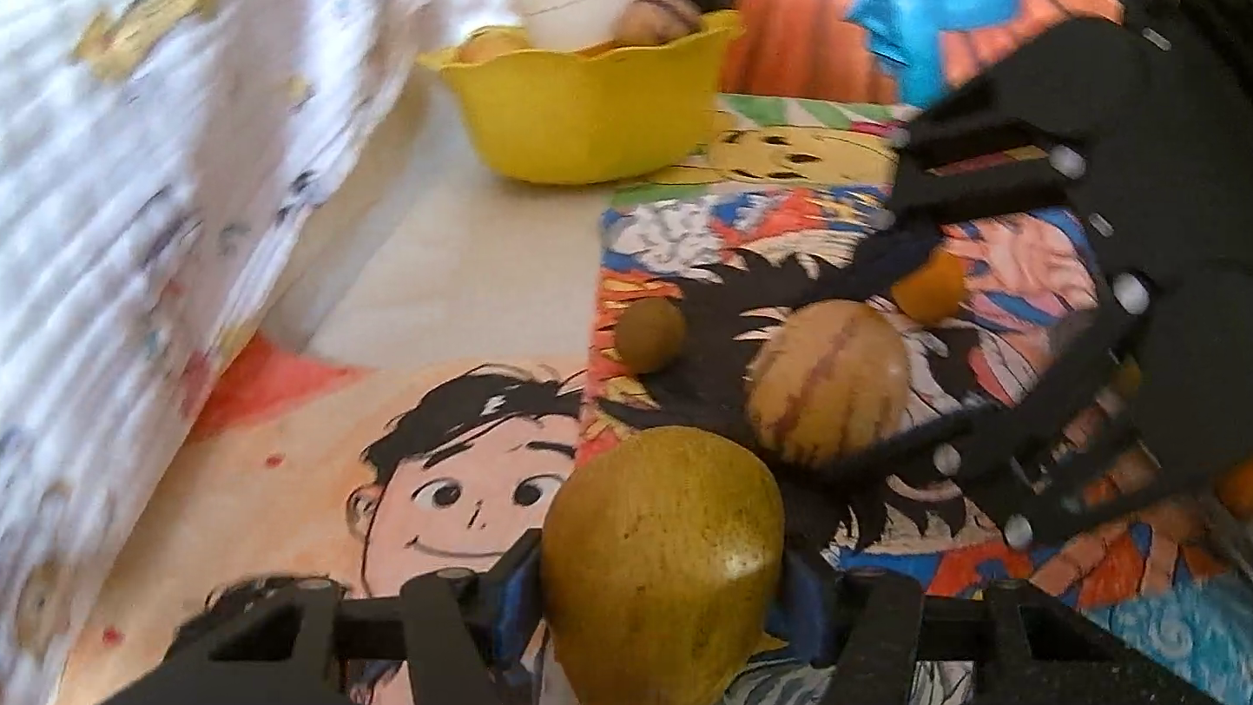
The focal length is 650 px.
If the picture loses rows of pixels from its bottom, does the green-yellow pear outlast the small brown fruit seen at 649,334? no
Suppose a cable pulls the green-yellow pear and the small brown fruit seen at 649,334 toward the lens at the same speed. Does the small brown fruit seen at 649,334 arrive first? no
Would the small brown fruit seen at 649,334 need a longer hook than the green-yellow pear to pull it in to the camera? yes
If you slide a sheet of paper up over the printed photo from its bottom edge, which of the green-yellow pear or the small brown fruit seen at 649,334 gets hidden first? the green-yellow pear
